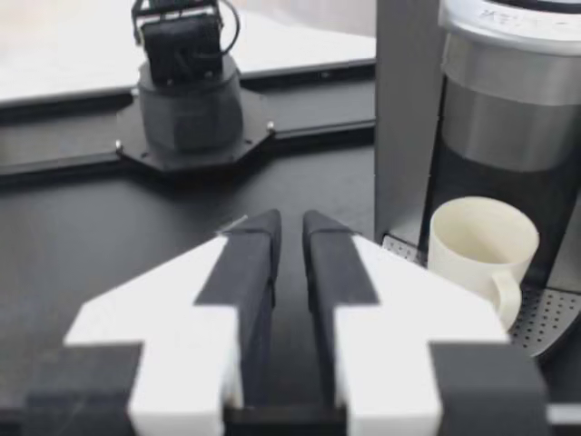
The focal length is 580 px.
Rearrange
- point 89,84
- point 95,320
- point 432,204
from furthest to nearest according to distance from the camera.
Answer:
point 89,84 → point 432,204 → point 95,320

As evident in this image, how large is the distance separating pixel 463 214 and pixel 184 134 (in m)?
0.348

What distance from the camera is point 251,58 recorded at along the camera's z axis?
92.8cm

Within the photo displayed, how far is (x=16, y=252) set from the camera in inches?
24.26

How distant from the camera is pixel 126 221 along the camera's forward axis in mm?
649

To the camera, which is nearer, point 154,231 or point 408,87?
point 408,87

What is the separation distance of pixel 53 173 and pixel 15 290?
7.41 inches

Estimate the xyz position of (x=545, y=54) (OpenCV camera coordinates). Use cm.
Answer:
(13.4, -9.0, 30.0)

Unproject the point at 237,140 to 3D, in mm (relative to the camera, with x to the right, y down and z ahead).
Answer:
(-61, -105, 704)

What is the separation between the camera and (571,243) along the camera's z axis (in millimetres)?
476

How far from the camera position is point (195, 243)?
616 mm

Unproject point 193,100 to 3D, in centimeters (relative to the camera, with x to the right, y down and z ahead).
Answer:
(-10.6, -14.3, 65.7)

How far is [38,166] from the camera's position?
71.1cm

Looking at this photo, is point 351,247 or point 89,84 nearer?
point 351,247

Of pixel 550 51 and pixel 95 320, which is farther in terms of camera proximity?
pixel 550 51

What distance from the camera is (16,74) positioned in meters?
0.903

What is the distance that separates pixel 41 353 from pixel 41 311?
5.2cm

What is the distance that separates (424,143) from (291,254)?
7.59 inches

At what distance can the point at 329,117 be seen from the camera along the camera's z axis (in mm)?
786

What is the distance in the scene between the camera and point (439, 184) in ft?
1.657

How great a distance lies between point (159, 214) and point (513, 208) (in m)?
0.379

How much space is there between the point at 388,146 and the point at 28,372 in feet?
1.204

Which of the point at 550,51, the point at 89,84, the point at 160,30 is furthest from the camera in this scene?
the point at 89,84
